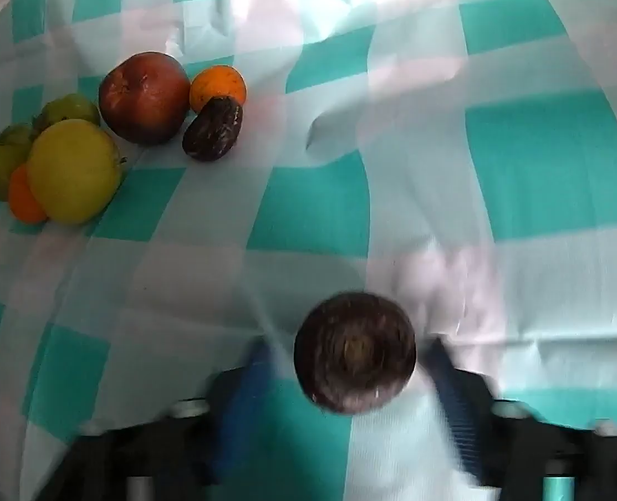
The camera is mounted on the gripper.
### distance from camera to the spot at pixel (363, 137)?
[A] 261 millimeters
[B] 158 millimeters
B

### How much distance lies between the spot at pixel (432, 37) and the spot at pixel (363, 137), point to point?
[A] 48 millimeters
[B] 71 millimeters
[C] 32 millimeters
B

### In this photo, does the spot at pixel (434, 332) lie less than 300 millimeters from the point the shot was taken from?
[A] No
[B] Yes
B

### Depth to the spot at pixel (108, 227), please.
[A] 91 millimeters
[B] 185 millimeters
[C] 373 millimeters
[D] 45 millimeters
B

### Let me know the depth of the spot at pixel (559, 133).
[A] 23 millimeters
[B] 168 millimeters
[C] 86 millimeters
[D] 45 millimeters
C

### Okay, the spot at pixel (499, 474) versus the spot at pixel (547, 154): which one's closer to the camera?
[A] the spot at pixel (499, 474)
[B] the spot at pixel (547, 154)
A

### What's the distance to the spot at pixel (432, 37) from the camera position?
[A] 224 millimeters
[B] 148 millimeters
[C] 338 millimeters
B

